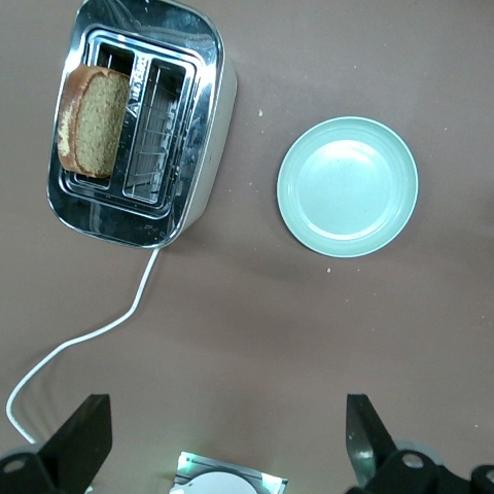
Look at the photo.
quick check: the bread slice at <95, 93> left or right of the tool tip
A. right
B. left
-> B
How far must the fingertips go to be at the toaster?
A. 8.9 inches
B. 13.7 inches
-> B
Forward gap along the tool axis between gripper tips and the bread slice at <95, 93>?
A. 16.5 inches
B. 8.6 inches
C. 4.5 inches
-> B
